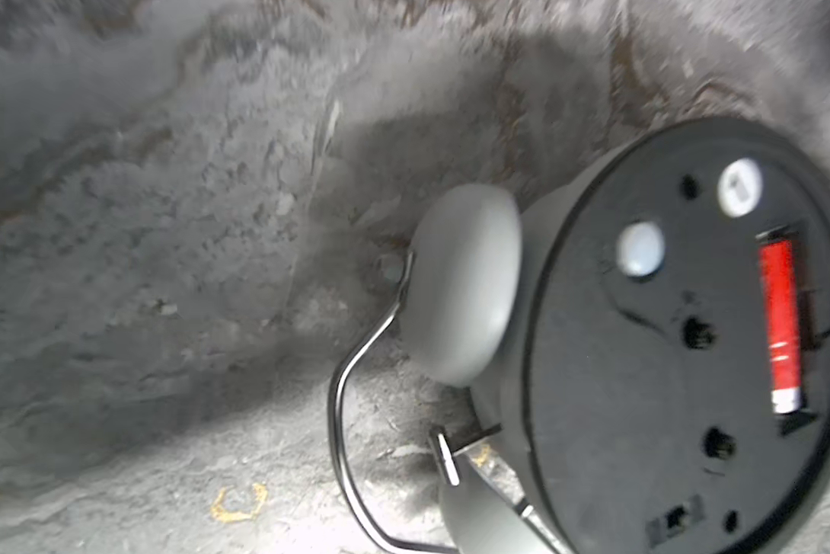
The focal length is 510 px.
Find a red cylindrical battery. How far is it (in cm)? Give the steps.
Pixel: (783, 325)
Opposite edges: (775, 237), (791, 413)
Apparent size = √((791 − 775)² + (413 − 237)²) = 177 px
Actual size ≈ 4.7 cm
Distance = focal length × actual size ÷ apparent size = 510 × 4.7 ÷ 177 = 13.5 cm
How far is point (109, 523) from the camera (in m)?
0.132
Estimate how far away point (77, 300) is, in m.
0.125
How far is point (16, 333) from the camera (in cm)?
12.1
